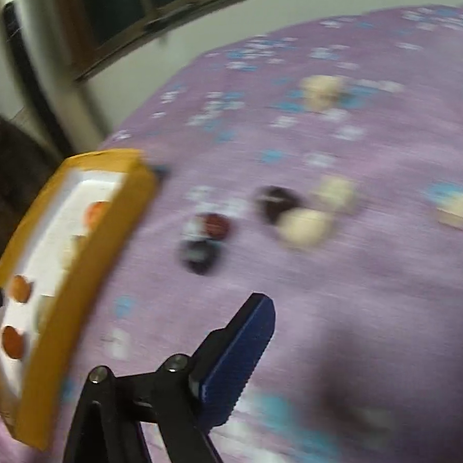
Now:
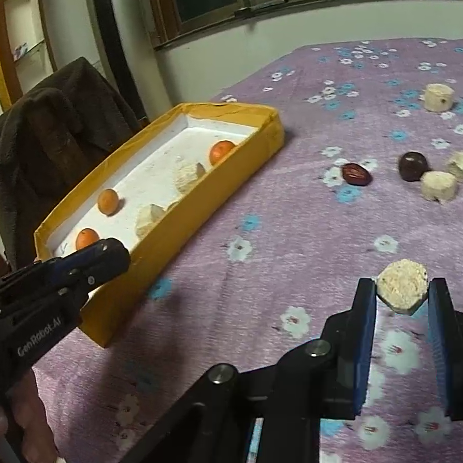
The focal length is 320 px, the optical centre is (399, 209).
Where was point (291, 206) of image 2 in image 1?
[155, 280]
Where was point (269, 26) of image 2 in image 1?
[180, 34]
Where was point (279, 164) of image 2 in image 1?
[150, 219]
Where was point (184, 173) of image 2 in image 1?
[64, 251]
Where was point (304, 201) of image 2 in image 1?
[166, 271]
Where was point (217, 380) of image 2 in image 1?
on the gripper
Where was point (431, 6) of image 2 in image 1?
out of view
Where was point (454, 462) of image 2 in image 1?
out of view
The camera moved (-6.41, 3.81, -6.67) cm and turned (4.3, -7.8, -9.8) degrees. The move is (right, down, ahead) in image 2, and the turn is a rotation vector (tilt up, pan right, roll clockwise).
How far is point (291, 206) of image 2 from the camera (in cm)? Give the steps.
Match in image 1: (155, 280)
Lens distortion: too large to triangulate
Depth by eye ≈ 25.9 cm
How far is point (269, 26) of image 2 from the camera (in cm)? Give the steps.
Match in image 1: (180, 34)
Lens distortion: too large to triangulate
Depth by eye ≈ 127.0 cm
